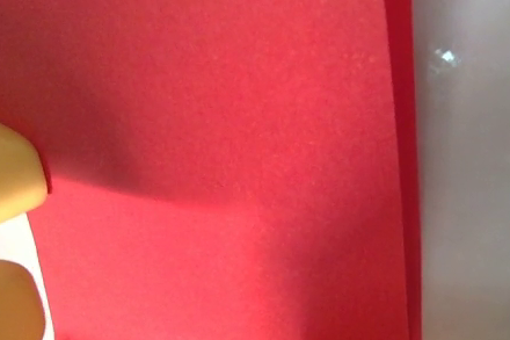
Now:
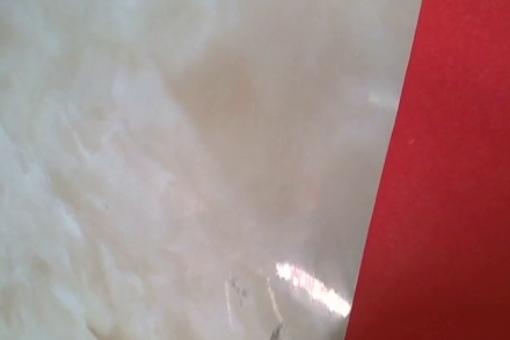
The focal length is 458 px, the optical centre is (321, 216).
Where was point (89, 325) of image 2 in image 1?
out of view
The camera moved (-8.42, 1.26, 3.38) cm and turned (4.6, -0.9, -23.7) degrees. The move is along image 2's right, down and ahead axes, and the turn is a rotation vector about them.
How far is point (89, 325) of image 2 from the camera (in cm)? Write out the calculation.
Same point in image 1: out of view, so can't triangulate
Depth by eye ≈ 13.6 cm
